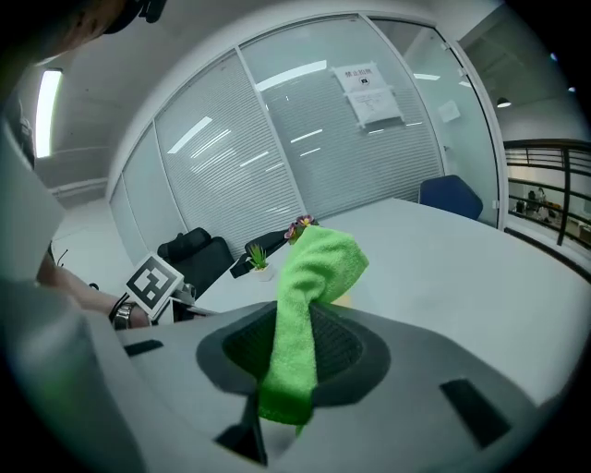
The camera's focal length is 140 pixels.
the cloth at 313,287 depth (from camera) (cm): 10.7
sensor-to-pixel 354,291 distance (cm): 25.7
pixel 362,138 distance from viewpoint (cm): 72.5
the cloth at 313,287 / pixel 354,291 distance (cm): 19.7
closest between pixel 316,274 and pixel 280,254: pixel 316,274
